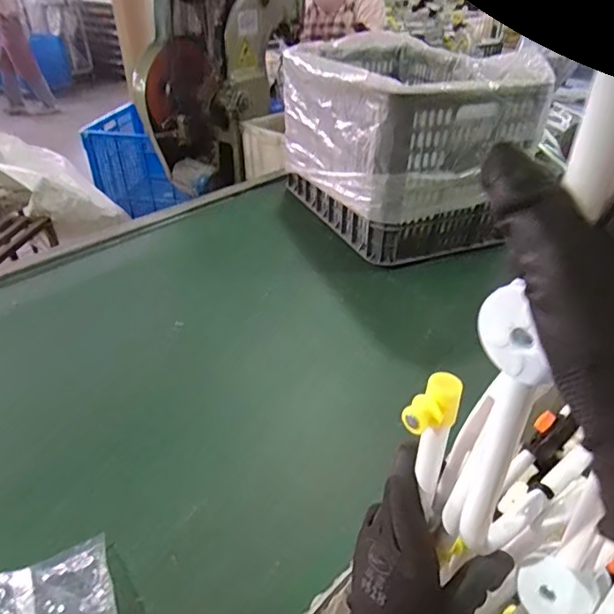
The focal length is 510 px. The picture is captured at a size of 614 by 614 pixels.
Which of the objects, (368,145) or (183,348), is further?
(368,145)

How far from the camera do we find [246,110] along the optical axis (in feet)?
6.539

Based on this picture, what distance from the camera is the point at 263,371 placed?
3.049 ft

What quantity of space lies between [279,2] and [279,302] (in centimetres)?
145.5

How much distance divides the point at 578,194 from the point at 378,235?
0.992 meters

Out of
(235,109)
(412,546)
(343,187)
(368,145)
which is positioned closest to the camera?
(412,546)

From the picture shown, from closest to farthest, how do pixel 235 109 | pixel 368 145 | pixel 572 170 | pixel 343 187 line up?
pixel 572 170, pixel 368 145, pixel 343 187, pixel 235 109

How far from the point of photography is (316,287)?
1146 millimetres

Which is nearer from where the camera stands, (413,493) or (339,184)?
(413,493)

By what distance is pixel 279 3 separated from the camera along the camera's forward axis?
77.01 inches

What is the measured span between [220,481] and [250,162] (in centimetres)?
157.1

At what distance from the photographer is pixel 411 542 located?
0.326 m

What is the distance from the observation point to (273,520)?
67.5 centimetres

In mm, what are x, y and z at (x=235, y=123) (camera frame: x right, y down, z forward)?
(-292, -742, 2054)

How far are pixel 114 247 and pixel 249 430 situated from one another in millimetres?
670

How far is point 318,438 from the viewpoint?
0.800 m

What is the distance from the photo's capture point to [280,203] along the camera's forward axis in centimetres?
152.7

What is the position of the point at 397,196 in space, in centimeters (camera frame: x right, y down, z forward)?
(19.5, -23.8, 109.1)

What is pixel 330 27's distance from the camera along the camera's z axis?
7.745ft

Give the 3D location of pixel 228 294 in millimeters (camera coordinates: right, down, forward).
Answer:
(-170, -28, 1104)

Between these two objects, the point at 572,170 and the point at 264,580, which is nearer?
the point at 572,170

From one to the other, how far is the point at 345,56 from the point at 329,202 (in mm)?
471

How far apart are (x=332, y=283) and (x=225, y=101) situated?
1.137m
